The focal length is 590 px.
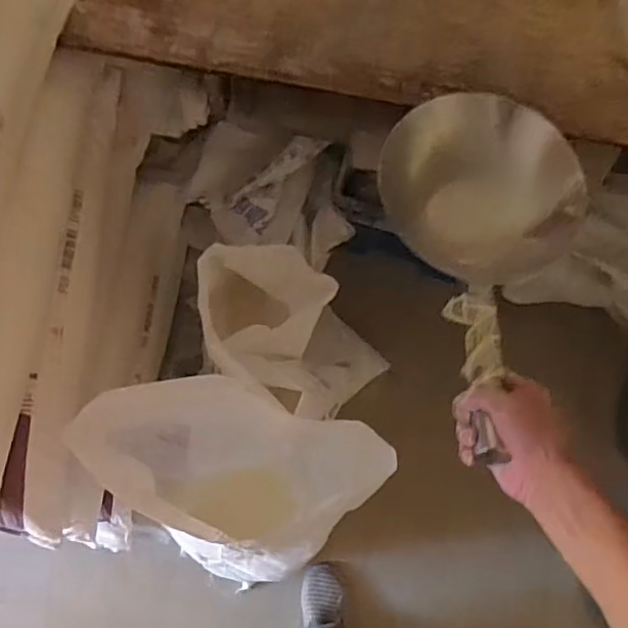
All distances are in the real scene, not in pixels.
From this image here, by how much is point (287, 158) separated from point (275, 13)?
0.379m

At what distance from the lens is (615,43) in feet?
2.764

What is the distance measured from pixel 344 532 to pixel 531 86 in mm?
936

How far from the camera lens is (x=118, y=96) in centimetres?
98.2

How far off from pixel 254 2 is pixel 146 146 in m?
0.389

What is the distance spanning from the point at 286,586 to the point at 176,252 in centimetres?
79.7

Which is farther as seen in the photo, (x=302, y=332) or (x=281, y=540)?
(x=302, y=332)

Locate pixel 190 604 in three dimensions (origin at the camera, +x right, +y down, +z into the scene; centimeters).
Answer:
(-28.8, 68.2, 126.2)

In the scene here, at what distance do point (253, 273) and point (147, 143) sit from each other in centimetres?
37.6

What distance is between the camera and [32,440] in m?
0.808

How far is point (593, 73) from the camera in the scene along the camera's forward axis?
0.836 m

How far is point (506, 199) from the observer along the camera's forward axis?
70.2cm

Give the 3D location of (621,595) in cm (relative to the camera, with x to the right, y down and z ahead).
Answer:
(23.6, 22.0, 42.6)

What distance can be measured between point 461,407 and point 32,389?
0.584 metres

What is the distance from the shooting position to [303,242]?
4.381ft

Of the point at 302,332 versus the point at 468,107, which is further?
the point at 302,332

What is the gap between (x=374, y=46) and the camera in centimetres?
84.8

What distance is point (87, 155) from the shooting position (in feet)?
3.037

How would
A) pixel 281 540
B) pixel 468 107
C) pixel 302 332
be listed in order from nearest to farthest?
pixel 468 107, pixel 281 540, pixel 302 332

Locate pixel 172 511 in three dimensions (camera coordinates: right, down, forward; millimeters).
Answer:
(-173, 246, 680)

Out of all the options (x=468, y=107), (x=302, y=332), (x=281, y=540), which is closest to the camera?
(x=468, y=107)

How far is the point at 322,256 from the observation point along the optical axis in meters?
1.353
